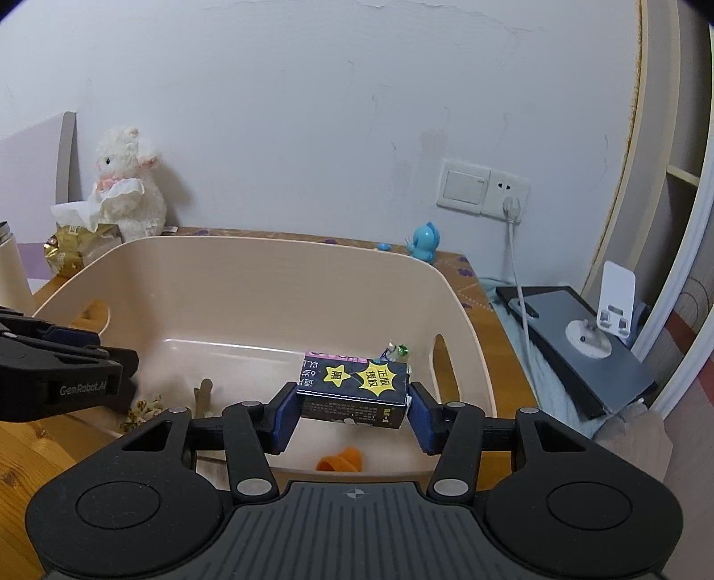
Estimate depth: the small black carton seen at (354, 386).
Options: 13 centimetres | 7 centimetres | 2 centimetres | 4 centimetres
13 centimetres
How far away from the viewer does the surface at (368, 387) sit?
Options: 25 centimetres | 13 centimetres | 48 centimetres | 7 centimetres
13 centimetres
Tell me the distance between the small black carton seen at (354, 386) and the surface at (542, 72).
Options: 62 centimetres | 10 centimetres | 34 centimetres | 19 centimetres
62 centimetres
